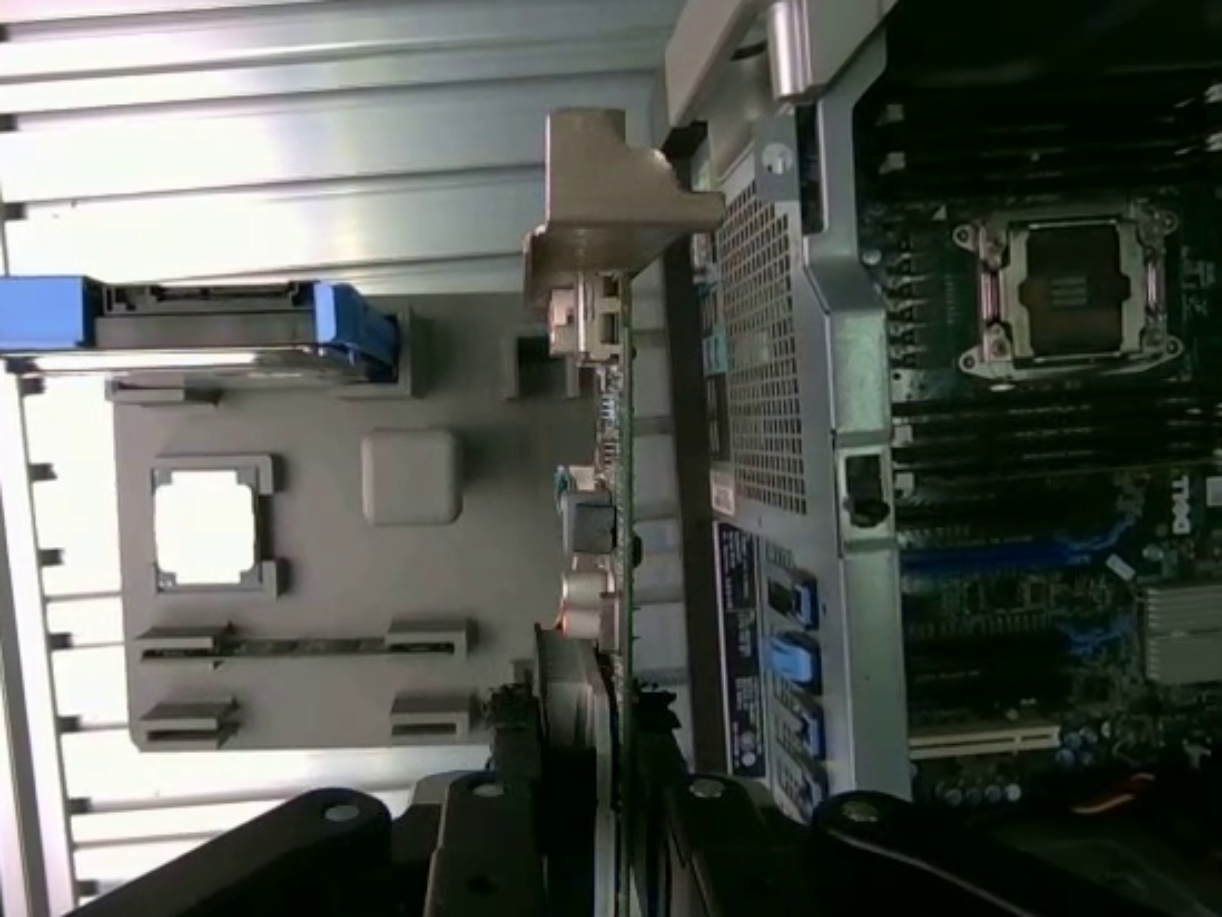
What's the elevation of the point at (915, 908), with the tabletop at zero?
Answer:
It's 31.4 centimeters up.
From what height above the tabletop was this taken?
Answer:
It's 40.4 centimeters up.
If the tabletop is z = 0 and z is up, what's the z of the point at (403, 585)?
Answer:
It's 0.0 centimeters up.
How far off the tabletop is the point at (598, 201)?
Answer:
Its height is 27.9 centimeters.
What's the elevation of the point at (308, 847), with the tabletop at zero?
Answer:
Its height is 31.4 centimeters.
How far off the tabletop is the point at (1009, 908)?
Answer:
It's 32.4 centimeters up.
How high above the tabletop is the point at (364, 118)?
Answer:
It's 0.0 centimeters up.
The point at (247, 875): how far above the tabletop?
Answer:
Its height is 31.9 centimeters.
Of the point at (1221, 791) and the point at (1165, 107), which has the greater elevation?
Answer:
It's the point at (1221, 791).
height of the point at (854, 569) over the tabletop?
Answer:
It's 16.4 centimeters up.
